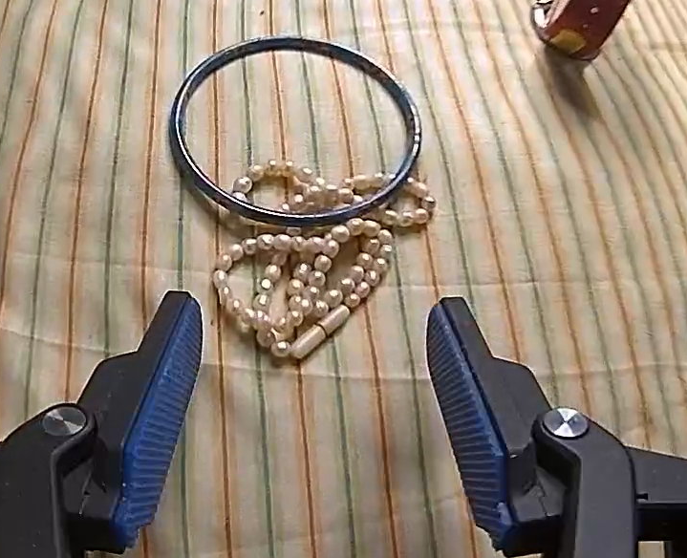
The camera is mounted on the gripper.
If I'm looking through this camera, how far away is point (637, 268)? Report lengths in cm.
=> 16.6 cm.
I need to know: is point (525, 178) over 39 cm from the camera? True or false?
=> False
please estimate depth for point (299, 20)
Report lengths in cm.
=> I'd say 17.8 cm.
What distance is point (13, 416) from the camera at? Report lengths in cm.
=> Estimated at 11.9 cm.
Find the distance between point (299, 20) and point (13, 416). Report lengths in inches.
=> Around 5.7 in, point to point.
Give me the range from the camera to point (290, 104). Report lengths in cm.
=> Close to 16.5 cm.
